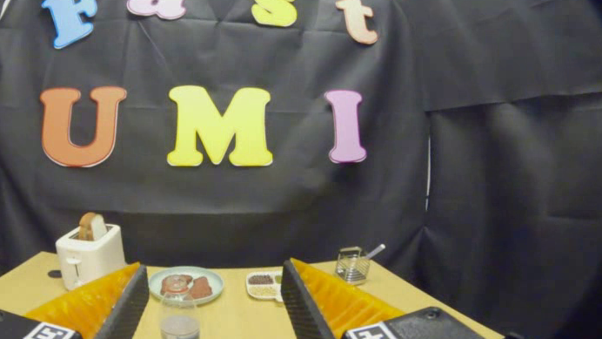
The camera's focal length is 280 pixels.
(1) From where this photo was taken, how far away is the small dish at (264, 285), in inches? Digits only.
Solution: 27.6
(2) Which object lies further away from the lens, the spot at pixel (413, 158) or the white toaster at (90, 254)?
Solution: spot at pixel (413, 158)
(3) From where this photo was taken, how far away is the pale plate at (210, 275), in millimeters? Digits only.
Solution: 708
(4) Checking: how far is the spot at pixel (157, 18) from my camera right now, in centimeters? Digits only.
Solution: 79.8
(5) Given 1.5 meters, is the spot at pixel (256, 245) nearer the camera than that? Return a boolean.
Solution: True
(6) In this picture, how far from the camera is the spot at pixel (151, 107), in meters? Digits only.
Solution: 0.799
